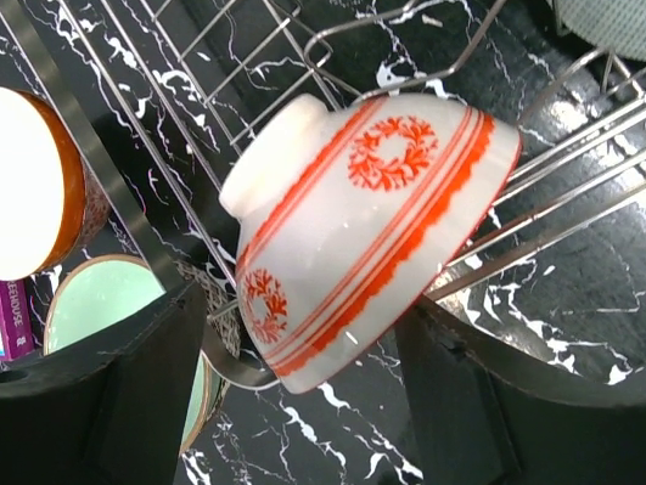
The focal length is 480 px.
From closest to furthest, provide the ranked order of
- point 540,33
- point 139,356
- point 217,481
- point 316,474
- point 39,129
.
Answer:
point 139,356 → point 540,33 → point 39,129 → point 316,474 → point 217,481

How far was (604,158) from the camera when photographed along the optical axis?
0.743 ft

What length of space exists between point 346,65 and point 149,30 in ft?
0.461

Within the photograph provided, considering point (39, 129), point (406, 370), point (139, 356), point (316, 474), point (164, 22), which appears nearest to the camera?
point (139, 356)

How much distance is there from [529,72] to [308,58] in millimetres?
116

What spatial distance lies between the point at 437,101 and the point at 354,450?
0.243 meters

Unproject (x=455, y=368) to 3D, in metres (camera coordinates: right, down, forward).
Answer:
(0.026, 0.025, 0.095)

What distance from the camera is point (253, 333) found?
14.3cm

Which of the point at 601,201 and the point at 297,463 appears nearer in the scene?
the point at 601,201

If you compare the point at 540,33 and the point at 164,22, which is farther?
the point at 164,22

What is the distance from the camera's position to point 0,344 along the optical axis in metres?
0.383

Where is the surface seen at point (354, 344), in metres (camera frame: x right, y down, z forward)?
(0.008, 0.025, 0.117)

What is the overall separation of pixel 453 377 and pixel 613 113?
0.608 feet

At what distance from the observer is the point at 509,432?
2.81 inches

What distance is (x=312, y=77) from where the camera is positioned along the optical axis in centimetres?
27.1

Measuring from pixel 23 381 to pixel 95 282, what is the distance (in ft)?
0.731

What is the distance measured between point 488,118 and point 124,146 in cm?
27.1

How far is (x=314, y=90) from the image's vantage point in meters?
0.271

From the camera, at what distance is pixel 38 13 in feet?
1.102

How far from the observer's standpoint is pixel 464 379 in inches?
3.55

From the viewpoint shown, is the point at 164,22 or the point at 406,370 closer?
the point at 406,370

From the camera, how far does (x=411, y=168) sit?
4.60 inches

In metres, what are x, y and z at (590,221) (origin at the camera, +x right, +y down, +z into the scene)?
(0.130, -0.010, 0.234)
